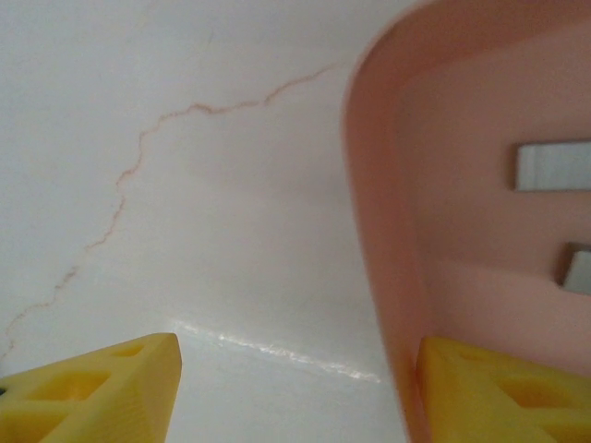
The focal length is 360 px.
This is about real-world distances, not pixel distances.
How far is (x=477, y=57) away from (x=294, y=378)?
0.124m

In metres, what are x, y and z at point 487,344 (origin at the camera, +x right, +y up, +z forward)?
(0.062, -0.040, 0.116)

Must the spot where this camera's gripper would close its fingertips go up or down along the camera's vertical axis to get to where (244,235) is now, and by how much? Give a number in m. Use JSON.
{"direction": "up", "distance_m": 0.029}

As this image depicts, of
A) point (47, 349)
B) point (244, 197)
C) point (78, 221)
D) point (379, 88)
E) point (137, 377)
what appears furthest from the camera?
point (47, 349)

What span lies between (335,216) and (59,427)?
8.7cm

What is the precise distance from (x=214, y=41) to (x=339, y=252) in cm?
7.8

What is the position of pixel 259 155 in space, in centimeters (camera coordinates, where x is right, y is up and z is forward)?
(-1.1, 2.2, 11.9)

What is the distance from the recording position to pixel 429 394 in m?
0.086

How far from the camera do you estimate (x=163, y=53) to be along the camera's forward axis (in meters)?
0.118

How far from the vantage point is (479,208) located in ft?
0.345

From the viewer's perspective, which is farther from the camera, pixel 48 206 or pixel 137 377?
pixel 48 206

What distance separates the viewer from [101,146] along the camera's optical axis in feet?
0.441

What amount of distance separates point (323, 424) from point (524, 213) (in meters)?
0.106

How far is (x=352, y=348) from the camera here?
13.0 centimetres

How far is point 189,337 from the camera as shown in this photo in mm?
148

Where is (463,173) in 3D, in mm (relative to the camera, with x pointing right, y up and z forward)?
(49, 14, 104)

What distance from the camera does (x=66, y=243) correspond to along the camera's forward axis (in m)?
0.152

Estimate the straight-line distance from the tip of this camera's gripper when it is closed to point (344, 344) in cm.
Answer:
4.2

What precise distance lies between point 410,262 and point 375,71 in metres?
0.059

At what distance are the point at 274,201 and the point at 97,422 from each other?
80 mm

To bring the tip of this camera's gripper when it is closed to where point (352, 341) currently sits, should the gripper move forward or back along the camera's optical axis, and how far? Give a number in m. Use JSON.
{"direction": "forward", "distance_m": 0.035}

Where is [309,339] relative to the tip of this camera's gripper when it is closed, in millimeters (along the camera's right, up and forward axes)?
(5, -10, 40)

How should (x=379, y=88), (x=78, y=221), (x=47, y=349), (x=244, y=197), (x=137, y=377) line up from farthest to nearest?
(x=47, y=349), (x=78, y=221), (x=244, y=197), (x=379, y=88), (x=137, y=377)

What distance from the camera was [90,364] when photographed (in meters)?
0.073

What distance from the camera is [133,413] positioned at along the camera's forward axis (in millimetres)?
69

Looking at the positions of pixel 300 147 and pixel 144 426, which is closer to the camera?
pixel 144 426
